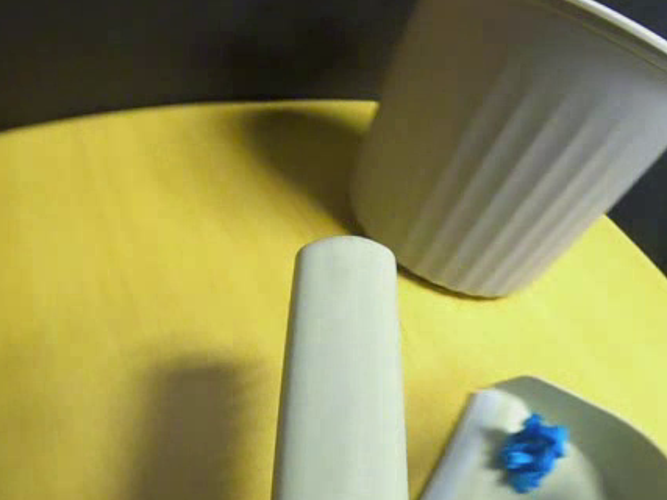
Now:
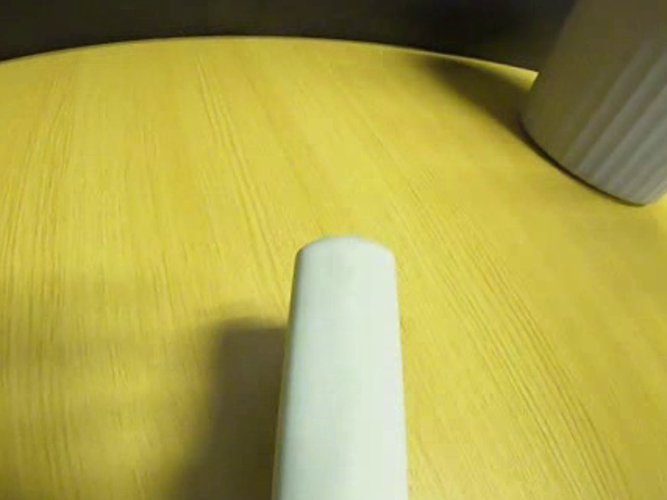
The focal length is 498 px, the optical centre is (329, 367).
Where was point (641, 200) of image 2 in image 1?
[509, 292]
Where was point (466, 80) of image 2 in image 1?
[283, 142]
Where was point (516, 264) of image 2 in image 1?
hidden
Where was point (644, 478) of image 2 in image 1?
out of view
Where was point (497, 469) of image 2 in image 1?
out of view
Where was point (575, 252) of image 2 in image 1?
hidden
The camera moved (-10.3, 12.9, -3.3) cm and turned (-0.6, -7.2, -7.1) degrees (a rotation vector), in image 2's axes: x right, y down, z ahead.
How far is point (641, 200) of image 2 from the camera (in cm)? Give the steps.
Same point in image 1: (509, 292)
Lens distortion: too large to triangulate
Estimated depth ≈ 36.4 cm
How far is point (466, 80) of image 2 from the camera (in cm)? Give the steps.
Same point in image 1: (283, 142)
Lens distortion: too large to triangulate
Estimated depth ≈ 42.7 cm
